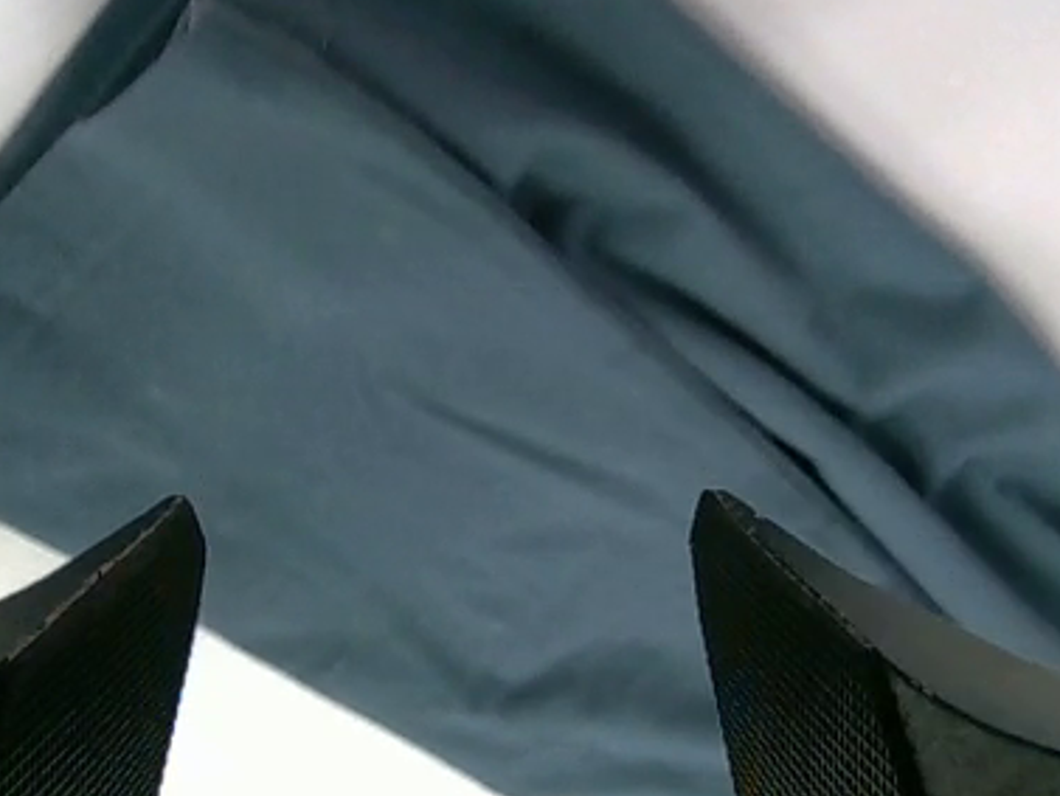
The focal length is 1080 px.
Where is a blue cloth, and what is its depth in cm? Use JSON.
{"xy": [437, 265], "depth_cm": 20.6}
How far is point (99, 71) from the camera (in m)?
0.203
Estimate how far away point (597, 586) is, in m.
0.270
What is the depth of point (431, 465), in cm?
25.2
